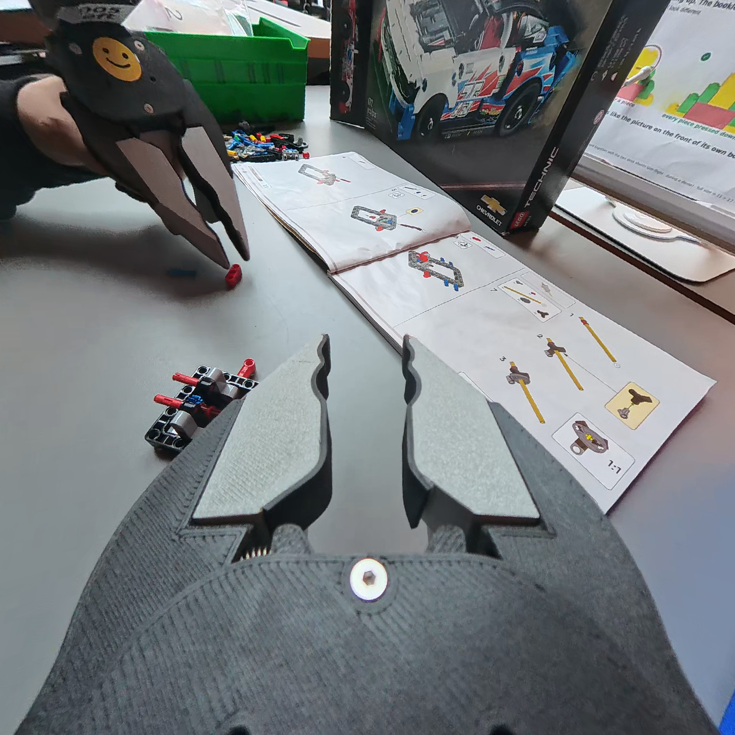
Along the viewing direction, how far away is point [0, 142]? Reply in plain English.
I'd say 23.4 cm.
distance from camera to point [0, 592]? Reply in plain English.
13.4 cm from the camera.
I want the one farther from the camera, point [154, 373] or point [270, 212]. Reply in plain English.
Point [270, 212], by depth.
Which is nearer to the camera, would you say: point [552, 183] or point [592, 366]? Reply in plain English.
Looks like point [592, 366].
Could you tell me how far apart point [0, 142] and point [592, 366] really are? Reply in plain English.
Looks like 49.0 cm.
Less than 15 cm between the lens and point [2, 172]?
No.
